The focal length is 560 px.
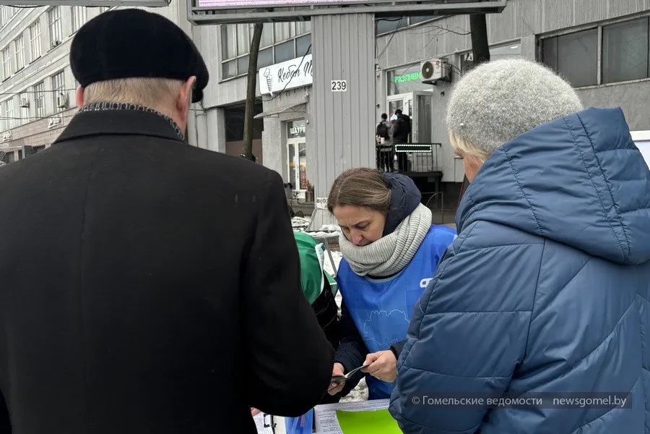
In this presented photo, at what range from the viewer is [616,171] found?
3.90 ft

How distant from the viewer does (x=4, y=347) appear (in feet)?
3.66

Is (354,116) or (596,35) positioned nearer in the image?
(354,116)

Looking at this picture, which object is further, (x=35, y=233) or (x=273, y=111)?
(x=273, y=111)

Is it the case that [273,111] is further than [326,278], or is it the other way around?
[273,111]

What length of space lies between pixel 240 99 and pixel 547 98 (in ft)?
64.7

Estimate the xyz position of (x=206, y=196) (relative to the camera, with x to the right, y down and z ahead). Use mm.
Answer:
(-233, -40, 1094)

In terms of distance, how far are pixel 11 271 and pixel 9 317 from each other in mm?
92

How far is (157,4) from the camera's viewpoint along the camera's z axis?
606 centimetres

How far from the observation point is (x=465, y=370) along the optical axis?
119 centimetres

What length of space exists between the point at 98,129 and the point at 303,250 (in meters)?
1.19

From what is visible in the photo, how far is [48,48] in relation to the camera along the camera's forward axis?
112 feet

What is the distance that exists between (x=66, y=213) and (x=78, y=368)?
0.97 ft

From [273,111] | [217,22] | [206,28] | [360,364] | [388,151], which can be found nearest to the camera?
[360,364]

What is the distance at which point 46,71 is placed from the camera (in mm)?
34375

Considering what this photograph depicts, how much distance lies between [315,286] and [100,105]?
119 cm

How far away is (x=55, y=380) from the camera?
3.53 feet

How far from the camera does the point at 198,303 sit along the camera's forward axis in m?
1.07

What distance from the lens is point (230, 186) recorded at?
1.11 m

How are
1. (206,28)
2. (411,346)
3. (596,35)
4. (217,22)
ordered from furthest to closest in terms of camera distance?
(206,28)
(596,35)
(217,22)
(411,346)

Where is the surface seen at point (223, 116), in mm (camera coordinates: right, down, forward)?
(-4066, -4008, 22391)

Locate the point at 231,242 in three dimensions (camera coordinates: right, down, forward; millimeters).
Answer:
(-182, 50, 1090)

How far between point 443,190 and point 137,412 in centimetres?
1467
